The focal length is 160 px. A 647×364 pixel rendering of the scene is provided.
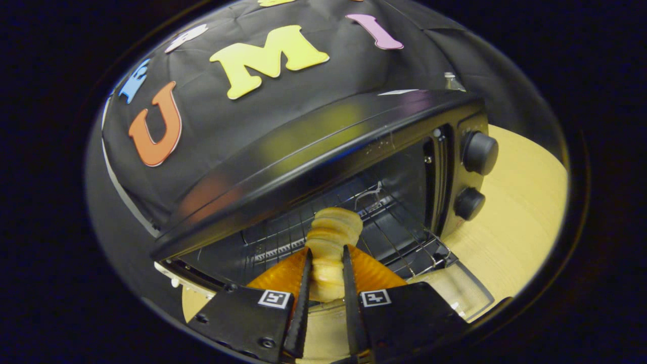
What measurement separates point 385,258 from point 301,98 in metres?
0.475

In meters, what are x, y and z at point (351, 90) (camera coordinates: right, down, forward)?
(0.072, -0.338, 0.424)

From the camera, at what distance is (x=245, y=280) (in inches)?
5.97

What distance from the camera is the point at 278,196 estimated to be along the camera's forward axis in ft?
0.241

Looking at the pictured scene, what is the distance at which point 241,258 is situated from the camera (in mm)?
183

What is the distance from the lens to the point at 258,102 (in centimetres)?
37.7

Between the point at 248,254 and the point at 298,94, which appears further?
the point at 298,94

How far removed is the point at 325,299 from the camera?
0.090m

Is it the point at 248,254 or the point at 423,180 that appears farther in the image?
the point at 248,254

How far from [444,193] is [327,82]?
18.78 inches

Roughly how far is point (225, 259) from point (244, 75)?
529mm

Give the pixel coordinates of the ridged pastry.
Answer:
(331, 237)

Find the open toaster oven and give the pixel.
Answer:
(323,146)

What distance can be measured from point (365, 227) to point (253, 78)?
52.0 centimetres

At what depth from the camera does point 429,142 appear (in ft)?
0.289

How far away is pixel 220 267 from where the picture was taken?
0.132 meters

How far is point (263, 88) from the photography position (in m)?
0.363

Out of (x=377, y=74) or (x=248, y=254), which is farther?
(x=377, y=74)

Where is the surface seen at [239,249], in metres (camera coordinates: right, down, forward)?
(-0.129, 0.110, 0.193)
